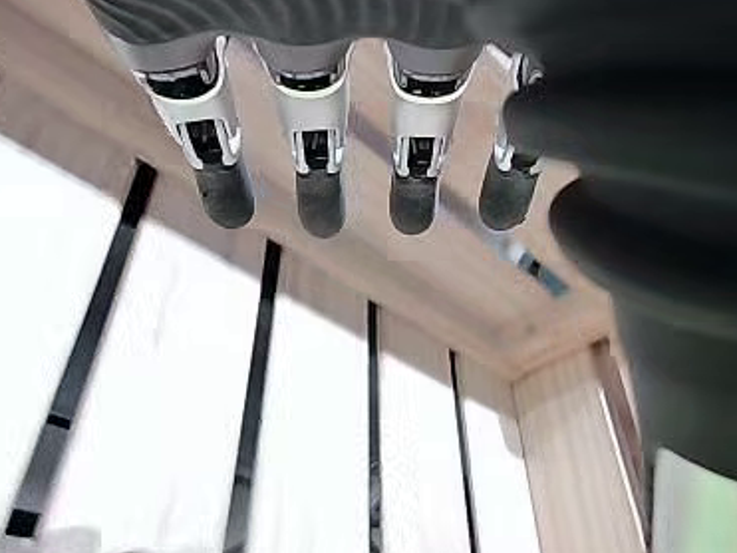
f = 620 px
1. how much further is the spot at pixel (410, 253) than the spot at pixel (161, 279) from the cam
7.7 cm
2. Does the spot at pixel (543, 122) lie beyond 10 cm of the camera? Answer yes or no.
no
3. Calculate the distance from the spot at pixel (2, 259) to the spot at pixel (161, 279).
7.0 cm
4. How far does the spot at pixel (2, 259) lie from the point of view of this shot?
26.4 cm
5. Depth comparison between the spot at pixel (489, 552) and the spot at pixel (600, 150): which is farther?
the spot at pixel (489, 552)
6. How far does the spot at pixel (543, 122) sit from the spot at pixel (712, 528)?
5.1 cm
